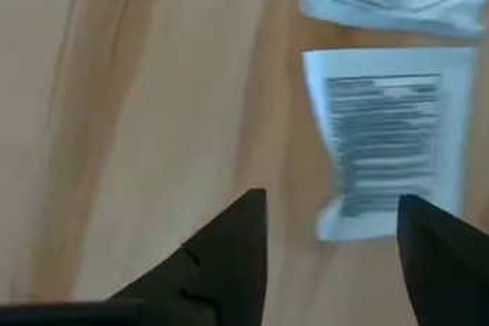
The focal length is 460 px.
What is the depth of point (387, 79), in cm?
12.7
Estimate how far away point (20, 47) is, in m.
0.11
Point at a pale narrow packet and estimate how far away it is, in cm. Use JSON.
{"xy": [393, 94], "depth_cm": 12.9}
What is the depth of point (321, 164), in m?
0.13
